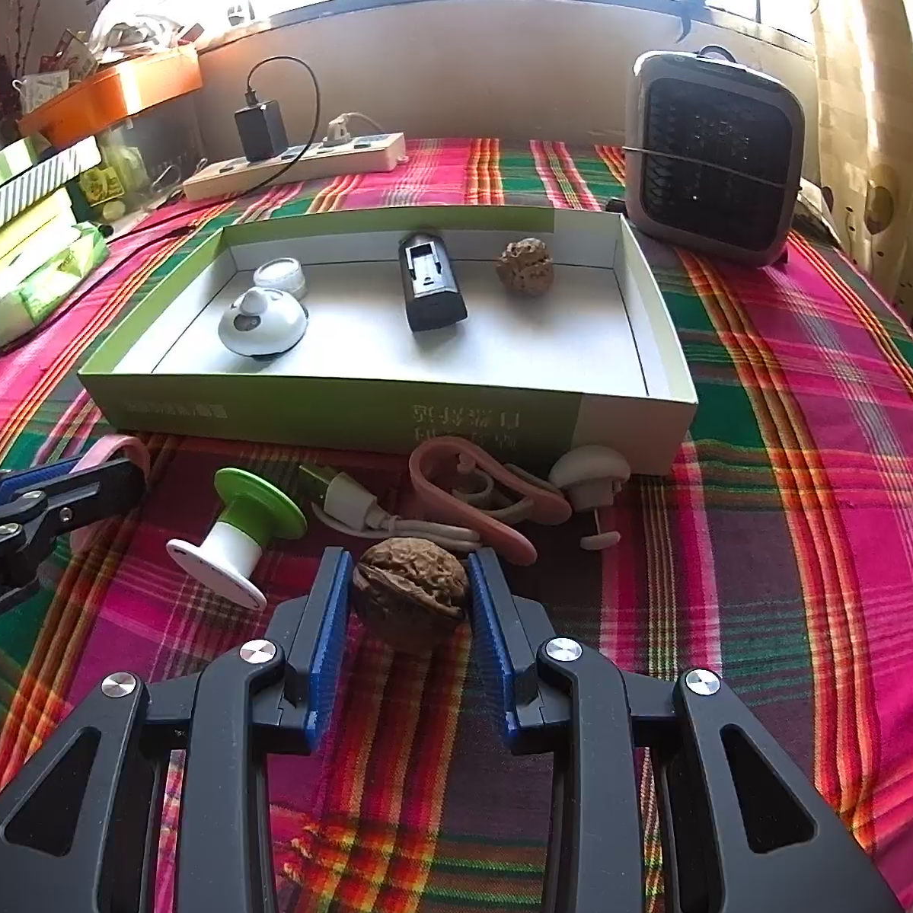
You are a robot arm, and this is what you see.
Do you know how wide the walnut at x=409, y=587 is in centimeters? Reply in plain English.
About 2.9 cm, judging by the image.
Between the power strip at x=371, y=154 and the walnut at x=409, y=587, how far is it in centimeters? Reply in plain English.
About 42.4 cm apart.
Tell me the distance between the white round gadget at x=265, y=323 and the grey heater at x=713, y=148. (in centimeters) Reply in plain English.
~27.1 cm
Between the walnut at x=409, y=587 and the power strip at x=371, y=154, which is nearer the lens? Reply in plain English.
It looks like the walnut is nearer.
